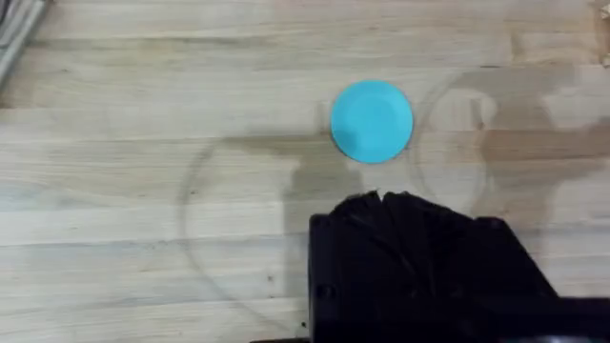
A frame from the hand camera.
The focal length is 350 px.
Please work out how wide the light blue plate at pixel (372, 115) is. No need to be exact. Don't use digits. Twelve centimetres
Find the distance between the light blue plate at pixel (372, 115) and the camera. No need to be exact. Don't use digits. Forty-nine centimetres
